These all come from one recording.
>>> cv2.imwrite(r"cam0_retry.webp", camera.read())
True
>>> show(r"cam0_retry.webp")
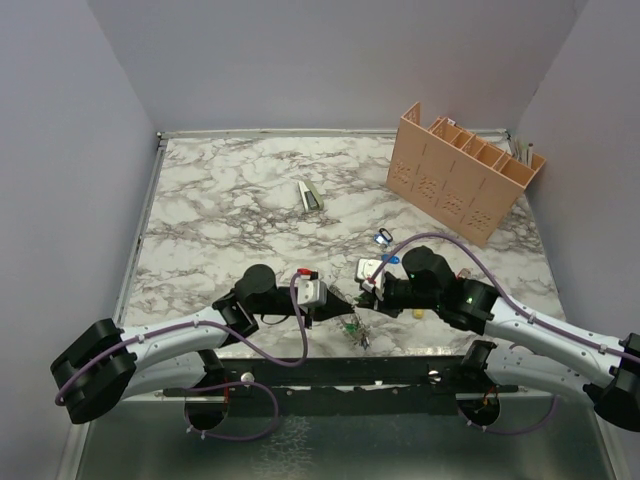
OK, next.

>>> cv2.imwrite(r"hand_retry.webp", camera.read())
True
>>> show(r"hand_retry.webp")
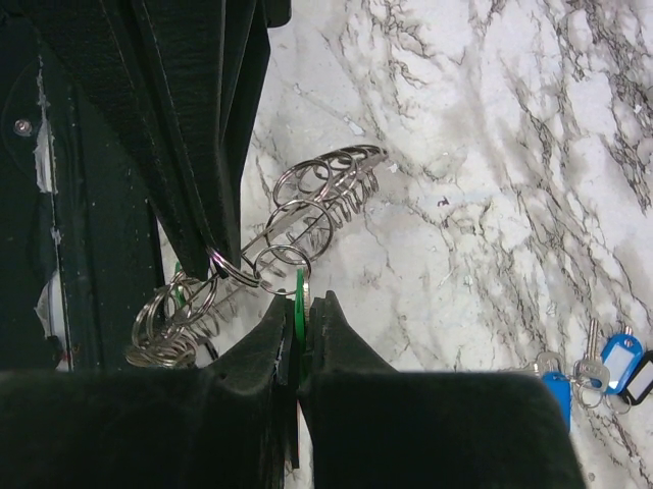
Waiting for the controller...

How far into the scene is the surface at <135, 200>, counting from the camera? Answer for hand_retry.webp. approximately 11.0 inches
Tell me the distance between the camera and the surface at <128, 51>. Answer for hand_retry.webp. approximately 3.1 inches
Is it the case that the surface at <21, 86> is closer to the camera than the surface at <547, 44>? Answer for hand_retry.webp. yep
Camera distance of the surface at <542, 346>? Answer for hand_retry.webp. approximately 11.6 inches
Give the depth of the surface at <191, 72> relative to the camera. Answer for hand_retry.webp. approximately 3.2 inches
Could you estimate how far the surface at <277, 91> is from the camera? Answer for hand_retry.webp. approximately 11.9 inches
